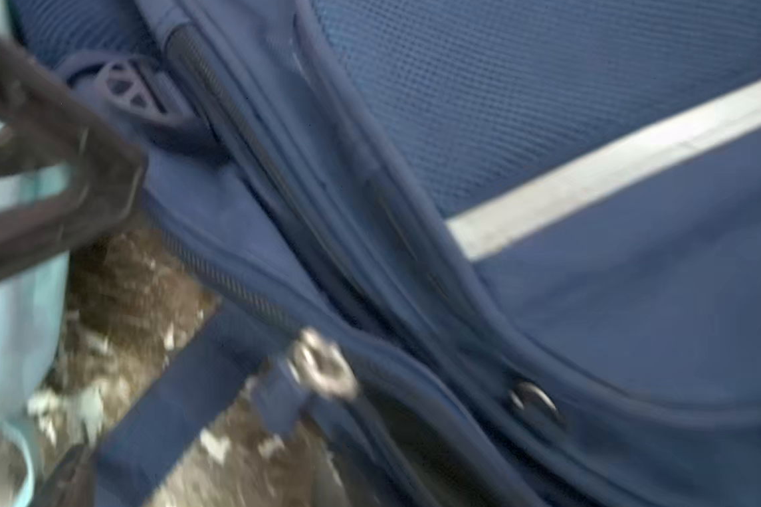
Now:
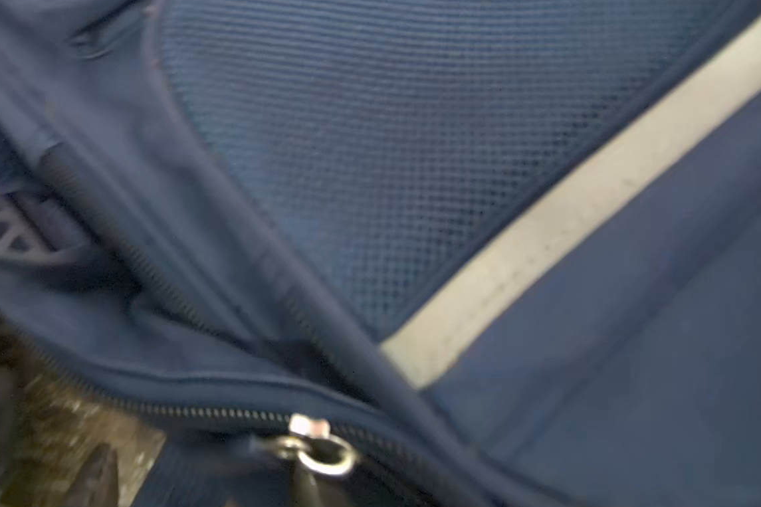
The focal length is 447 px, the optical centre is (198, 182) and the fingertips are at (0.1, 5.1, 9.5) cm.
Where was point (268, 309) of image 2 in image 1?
[346, 190]
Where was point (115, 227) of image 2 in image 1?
[227, 99]
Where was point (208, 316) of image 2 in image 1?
[294, 186]
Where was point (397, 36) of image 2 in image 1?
out of view
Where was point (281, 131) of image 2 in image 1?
[394, 48]
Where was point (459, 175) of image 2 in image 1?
[540, 116]
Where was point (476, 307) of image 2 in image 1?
[531, 213]
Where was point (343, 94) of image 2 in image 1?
[453, 33]
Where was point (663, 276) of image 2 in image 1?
[692, 229]
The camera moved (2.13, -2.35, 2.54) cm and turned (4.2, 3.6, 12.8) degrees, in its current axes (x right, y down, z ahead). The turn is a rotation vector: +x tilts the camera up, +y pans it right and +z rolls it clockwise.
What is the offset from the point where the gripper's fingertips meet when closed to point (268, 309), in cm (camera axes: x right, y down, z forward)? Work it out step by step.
Match in image 1: (346, 190)
Lens distortion: small
With the camera's turn undone = (346, 190) rotated by (-4.2, -3.6, -12.8) degrees = (318, 193)
Disparity in y = 193 - 309 = -116 px
Pixels from centre = 193 - 182 = 11 px
Depth = (focal length * move down - pixels from centre * move ahead) / disparity = (447 * (-2.35) - 11 * 2.54) / (-116) = (-1050.45 - 27.94) / (-116) = -1078.39 / (-116) = 9.3 cm
Right of the camera ~ 1.5 cm
Down from the camera ~ 2.5 cm
From the fingertips = (right, down, depth) - fingertips = (1.5, 2.5, 9.3) - (0.1, 5.1, 9.5) = (1.4, -2.6, -0.2) cm
Between the fingers? no
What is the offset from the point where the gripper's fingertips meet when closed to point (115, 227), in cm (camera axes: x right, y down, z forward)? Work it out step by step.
Match in image 1: (227, 99)
Lens distortion: small, but non-square pixels can throw off triangulation
Depth ~ 11.3 cm
Right of the camera = (x - centre x) * depth / focal length = (115 - 198) * 11.3 / 447 = -2.1 cm
Down from the camera = (y - centre y) * depth / focal length = (227 - 182) * 11.3 / 447 = 1.1 cm
From the fingertips = (right, down, depth) - fingertips = (-2.1, 1.1, 11.3) - (0.1, 5.1, 9.5) = (-2.2, -4.0, 1.8) cm
Between the fingers? no
